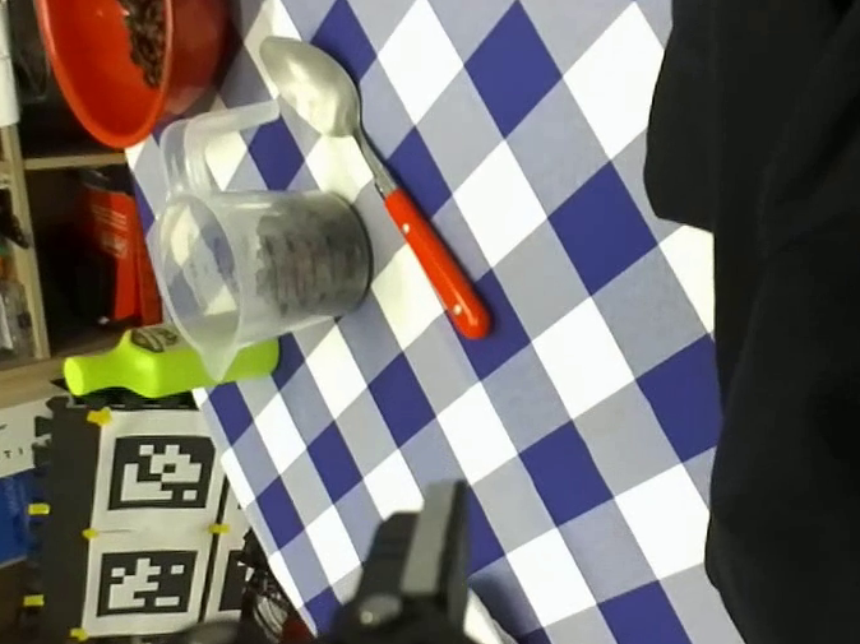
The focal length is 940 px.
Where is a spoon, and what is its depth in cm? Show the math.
Pixel: (314, 80)
Edge pixels: (275, 37), (488, 312)
Size in the image = √((488 − 275)² + (312 − 37)²) = 348 px
Real size ≈ 17.8 cm
Depth = focal length × real size / size in the image = 940 × 17.8 / 348 = 48.1 cm
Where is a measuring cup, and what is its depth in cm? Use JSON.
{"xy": [263, 256], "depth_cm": 44.2}
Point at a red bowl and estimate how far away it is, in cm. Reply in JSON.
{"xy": [120, 106], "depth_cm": 57.7}
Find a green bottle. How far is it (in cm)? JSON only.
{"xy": [149, 365], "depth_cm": 52.5}
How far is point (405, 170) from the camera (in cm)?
46.2
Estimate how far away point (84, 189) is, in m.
1.67
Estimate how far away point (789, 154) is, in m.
0.22
